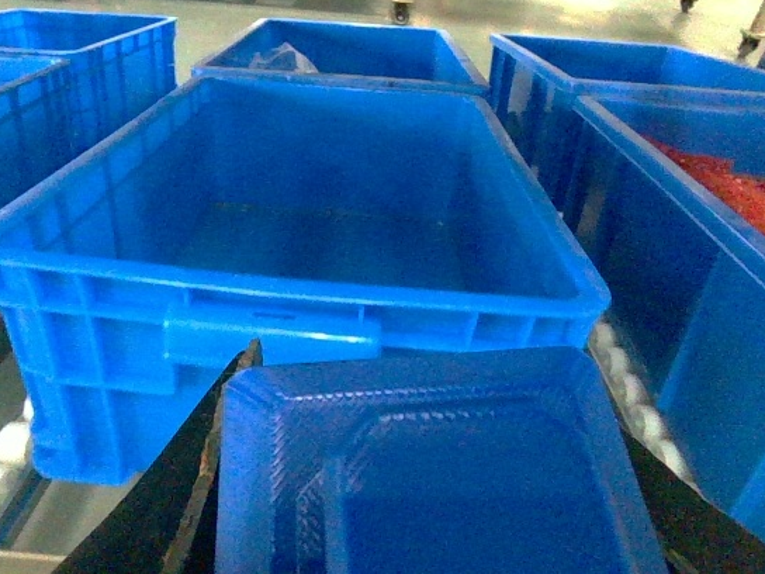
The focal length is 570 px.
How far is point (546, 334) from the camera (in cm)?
27.1
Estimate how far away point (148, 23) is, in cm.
103.5
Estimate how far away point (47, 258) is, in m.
0.27
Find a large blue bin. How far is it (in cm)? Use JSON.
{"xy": [135, 232], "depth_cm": 46.2}
